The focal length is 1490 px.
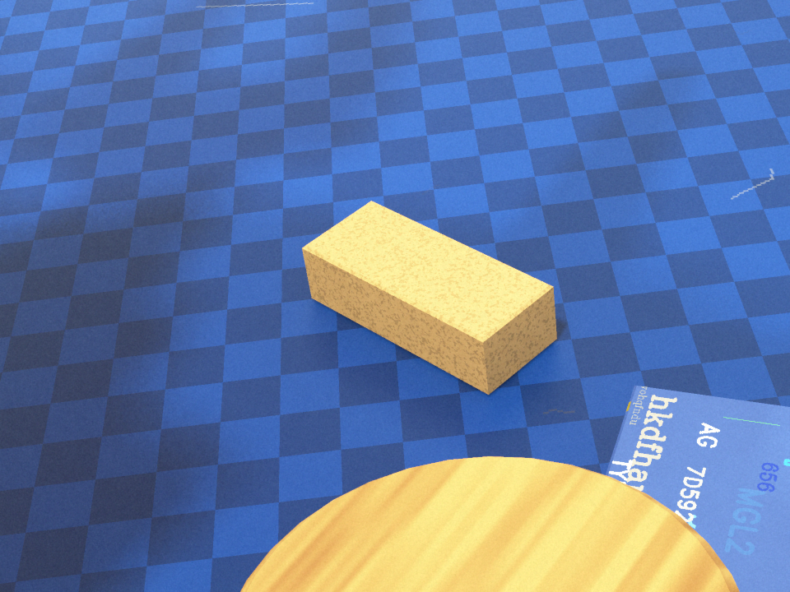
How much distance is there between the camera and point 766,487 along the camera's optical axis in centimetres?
34.0

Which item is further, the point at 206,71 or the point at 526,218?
the point at 206,71

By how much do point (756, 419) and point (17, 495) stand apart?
0.196m

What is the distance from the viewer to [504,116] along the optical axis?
525mm

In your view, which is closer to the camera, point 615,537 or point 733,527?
point 615,537

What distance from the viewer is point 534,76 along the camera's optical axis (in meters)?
0.544

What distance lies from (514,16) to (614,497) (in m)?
0.371

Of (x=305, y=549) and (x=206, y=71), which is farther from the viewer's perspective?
(x=206, y=71)

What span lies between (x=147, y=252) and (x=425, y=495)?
0.261 m

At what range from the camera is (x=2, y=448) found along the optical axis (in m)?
0.420

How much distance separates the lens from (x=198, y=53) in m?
0.587

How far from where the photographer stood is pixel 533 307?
412 mm

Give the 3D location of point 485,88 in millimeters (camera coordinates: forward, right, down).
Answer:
(541, 33, -75)

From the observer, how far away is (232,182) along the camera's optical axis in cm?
51.2

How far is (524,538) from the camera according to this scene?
234 mm

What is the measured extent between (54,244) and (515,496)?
11.46 inches

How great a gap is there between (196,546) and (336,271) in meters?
0.096

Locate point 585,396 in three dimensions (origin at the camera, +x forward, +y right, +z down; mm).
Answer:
(408, 52, 28)

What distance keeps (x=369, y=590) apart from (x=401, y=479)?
2.4 centimetres

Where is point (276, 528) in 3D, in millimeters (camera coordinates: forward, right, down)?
(383, -31, 60)

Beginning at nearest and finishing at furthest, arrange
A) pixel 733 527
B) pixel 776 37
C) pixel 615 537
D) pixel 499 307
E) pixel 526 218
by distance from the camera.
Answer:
pixel 615 537
pixel 733 527
pixel 499 307
pixel 526 218
pixel 776 37

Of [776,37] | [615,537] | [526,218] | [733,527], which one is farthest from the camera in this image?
[776,37]

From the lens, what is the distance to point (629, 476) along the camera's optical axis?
0.348m
